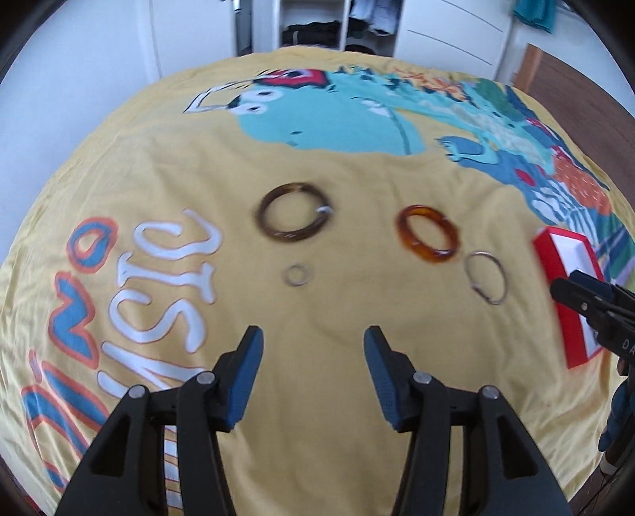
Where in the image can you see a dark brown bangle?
(292, 213)

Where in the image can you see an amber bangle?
(429, 233)

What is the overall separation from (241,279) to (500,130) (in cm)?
75.8

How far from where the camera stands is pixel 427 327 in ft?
0.639

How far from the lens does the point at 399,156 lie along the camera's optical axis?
0.966ft

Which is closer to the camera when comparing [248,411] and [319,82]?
[248,411]

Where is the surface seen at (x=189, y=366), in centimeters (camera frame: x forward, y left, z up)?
(15.6, 9.5, -7.5)

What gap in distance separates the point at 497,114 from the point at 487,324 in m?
0.893

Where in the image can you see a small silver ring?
(298, 274)

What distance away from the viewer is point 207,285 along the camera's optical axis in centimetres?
19.8

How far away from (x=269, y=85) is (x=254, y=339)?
580mm

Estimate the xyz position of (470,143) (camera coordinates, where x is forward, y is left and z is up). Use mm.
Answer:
(371, -315, 251)

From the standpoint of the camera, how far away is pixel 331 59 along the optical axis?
0.610 meters

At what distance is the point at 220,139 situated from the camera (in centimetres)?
30.9

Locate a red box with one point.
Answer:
[572,337]

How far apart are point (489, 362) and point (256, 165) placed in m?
0.342

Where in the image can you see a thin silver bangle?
(487, 278)

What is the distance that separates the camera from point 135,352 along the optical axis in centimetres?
15.3

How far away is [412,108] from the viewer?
1.393ft

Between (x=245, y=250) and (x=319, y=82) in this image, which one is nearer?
(x=245, y=250)

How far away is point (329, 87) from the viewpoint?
0.449 meters

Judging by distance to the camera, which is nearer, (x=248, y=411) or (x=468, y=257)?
(x=248, y=411)
